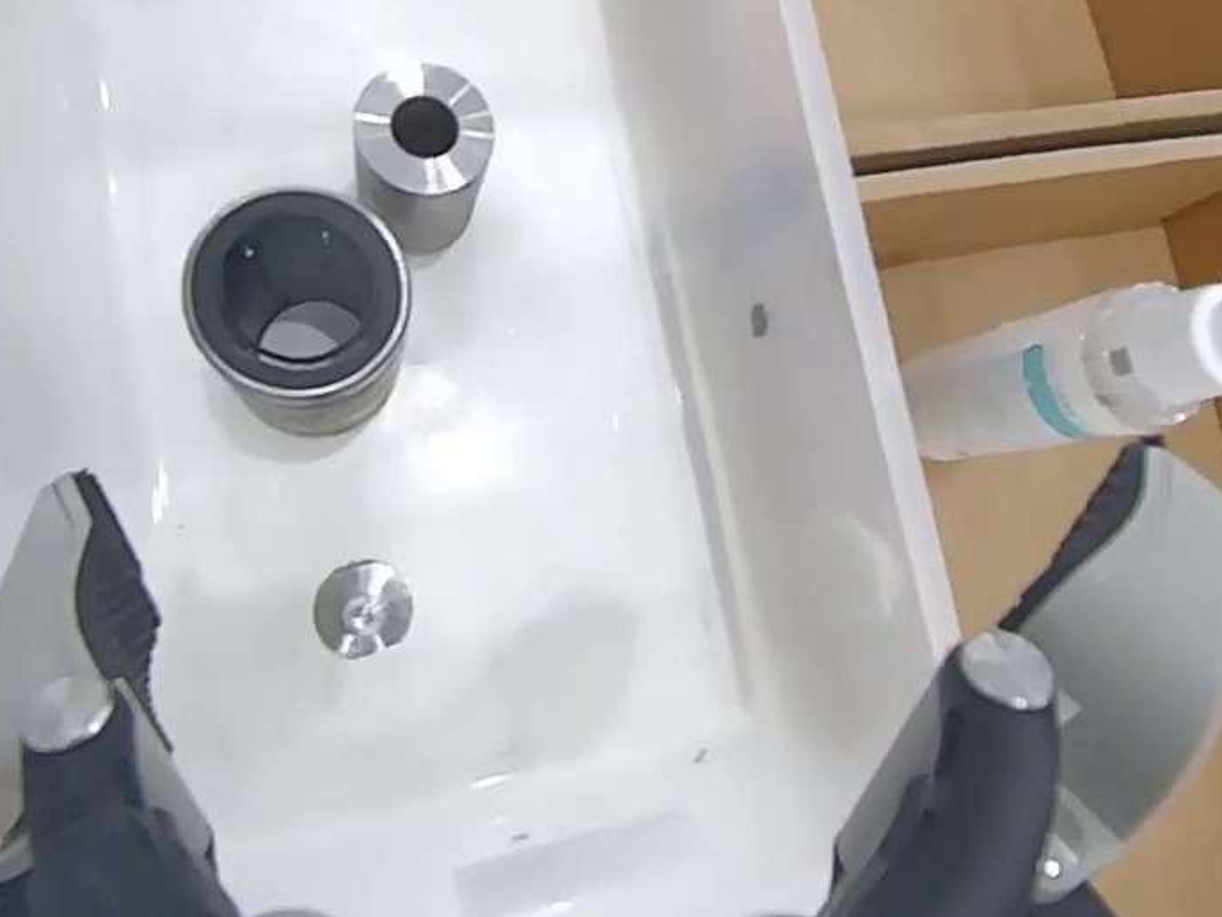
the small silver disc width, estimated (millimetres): 30
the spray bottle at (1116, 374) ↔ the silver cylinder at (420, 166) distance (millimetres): 188
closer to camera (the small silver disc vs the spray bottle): spray bottle
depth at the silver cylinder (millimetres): 226
